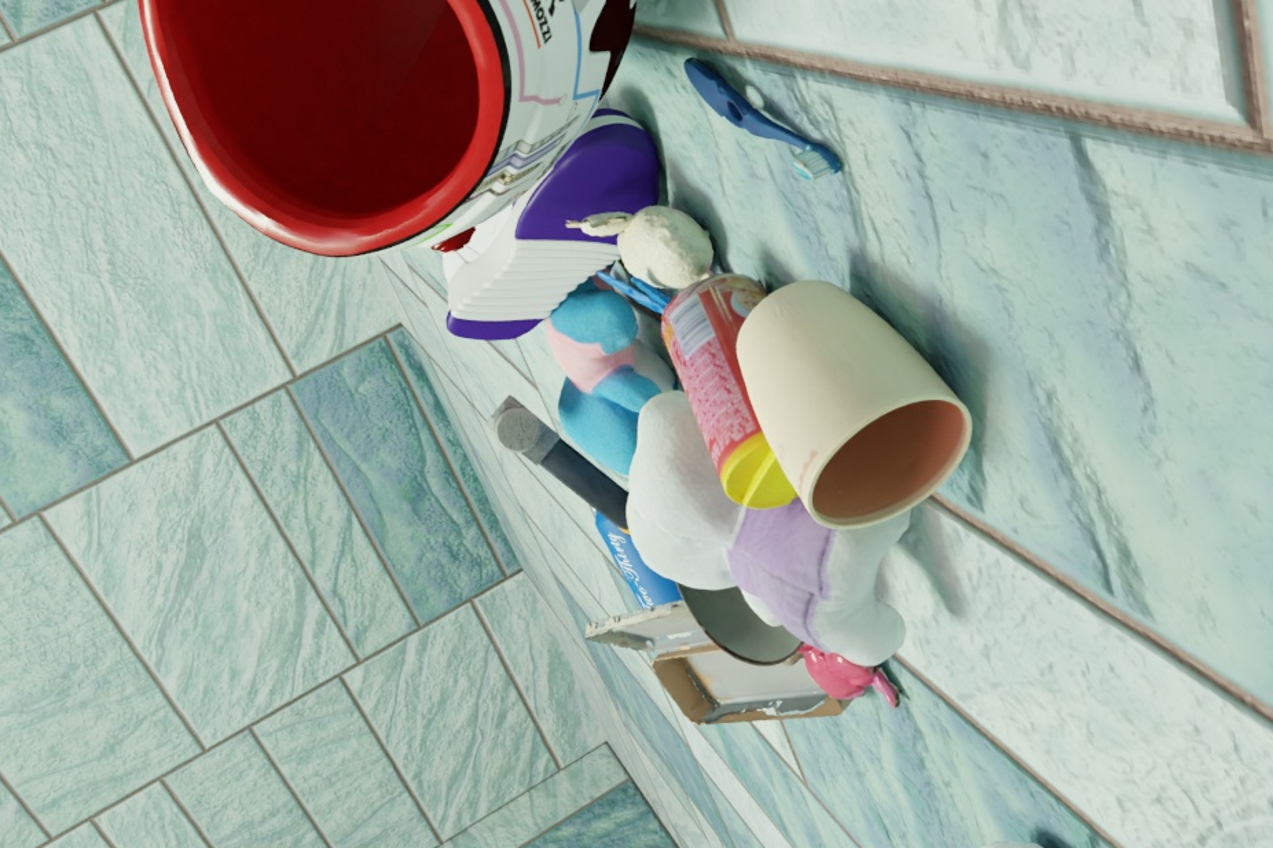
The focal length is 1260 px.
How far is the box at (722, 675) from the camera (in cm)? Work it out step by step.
Edge pixels: (617, 616), (833, 716)
Real span ≈ 19.3 cm
Span in the image = √((833 − 617)² + (716 − 616)²) = 238 px
Distance from the camera = focal length × real span / span in the image = 1260 × 19.3 / 238 = 102.2 cm
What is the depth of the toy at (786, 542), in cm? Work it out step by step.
Edge pixels: (628, 479), (905, 627)
Real span ≈ 19.0 cm
Span in the image = √((905 − 628)² + (627 − 479)²) = 314 px
Distance from the camera = focal length × real span / span in the image = 1260 × 19.0 / 314 = 76.2 cm
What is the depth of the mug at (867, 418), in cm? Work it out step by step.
Edge pixels: (757, 303), (924, 500)
Real span ≈ 12.6 cm
Span in the image = √((924 − 757)² + (500 − 303)²) = 258 px
Distance from the camera = focal length × real span / span in the image = 1260 × 12.6 / 258 = 61.5 cm
